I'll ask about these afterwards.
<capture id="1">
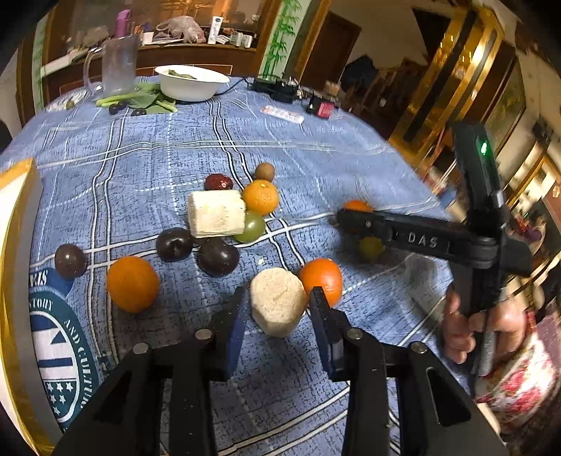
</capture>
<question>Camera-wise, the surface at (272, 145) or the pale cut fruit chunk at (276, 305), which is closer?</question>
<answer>When the surface at (272, 145) and the pale cut fruit chunk at (276, 305) are compared by distance to the camera, the closer is the pale cut fruit chunk at (276, 305).</answer>
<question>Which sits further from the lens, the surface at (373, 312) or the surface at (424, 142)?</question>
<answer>Between the surface at (424, 142) and the surface at (373, 312), the more distant from the lens is the surface at (424, 142).</answer>
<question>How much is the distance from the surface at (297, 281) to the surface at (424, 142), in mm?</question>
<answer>The distance separating the surface at (297, 281) and the surface at (424, 142) is roughly 2335 millimeters.</answer>
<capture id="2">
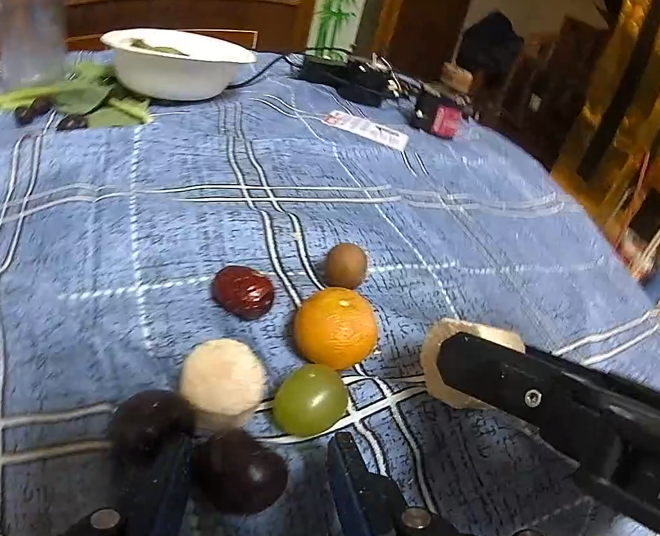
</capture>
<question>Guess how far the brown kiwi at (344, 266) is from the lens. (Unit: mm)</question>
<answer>From the viewpoint of this photo, the brown kiwi at (344, 266) is 185 millimeters away.</answer>
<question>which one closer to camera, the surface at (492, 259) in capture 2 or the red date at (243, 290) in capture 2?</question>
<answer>Of the surface at (492, 259) in capture 2 and the red date at (243, 290) in capture 2, nearest the camera position is the red date at (243, 290) in capture 2.</answer>
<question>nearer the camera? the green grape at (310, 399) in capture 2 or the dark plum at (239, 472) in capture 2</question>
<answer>Between the green grape at (310, 399) in capture 2 and the dark plum at (239, 472) in capture 2, the one more in the foreground is the dark plum.</answer>
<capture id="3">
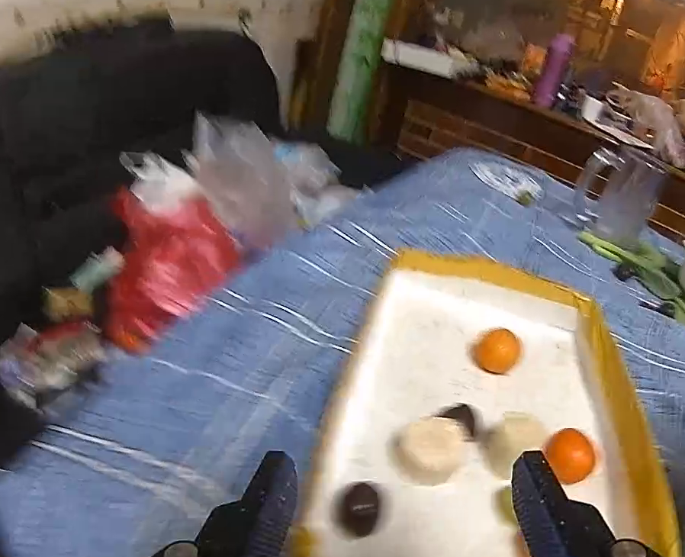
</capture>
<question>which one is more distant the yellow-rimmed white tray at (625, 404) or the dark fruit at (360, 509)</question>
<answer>Between the dark fruit at (360, 509) and the yellow-rimmed white tray at (625, 404), the one that lies farther from the camera is the yellow-rimmed white tray.</answer>
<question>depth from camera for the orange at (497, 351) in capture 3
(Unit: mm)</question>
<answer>The camera is separated from the orange at (497, 351) in capture 3 by 320 millimeters.</answer>
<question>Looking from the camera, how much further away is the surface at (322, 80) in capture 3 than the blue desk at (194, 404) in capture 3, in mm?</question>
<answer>Measured from the camera, the surface at (322, 80) in capture 3 sits behind the blue desk at (194, 404) in capture 3 by 1310 millimeters.</answer>
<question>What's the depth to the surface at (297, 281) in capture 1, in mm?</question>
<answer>The surface at (297, 281) in capture 1 has a depth from the camera of 130 millimeters.</answer>
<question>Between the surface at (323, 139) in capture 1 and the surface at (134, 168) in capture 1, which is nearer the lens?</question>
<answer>Of the surface at (323, 139) in capture 1 and the surface at (134, 168) in capture 1, the one nearer the lens is the surface at (134, 168) in capture 1.</answer>
